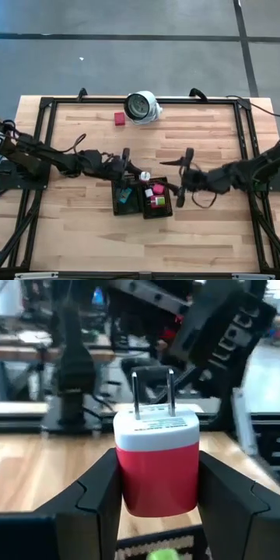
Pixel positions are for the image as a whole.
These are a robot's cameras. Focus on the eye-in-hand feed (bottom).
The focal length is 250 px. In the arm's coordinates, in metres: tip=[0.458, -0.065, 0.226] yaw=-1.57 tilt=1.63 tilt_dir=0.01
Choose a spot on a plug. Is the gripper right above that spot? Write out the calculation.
Plug: pixel (157, 465)
Spot straight below the gripper: (157, 465)
Error right in the picture ≈ -0.003 m
Error up in the picture ≈ -0.020 m
Picture right, in the arm's axes = (cos(yaw), sin(yaw)) = (cos(-1.57), sin(-1.57)) = (0.001, -1.000)
Picture up, in the arm's axes = (-sin(yaw), cos(yaw)) = (1.000, 0.001)
Move = error right × picture right + error up × picture up = -0.003 × (0.001, -1.000) + (-0.020) × (1.000, 0.001) = (-0.020, 0.003) m
Target = tip + move = (0.458, -0.065) + (-0.020, 0.003) = (0.438, -0.062) m
Distance to move = √((-0.020)² + 0.003²) = 0.02022 m
Lined up (within 0.02 m)? 0.02022 ≥ 0.02, so no
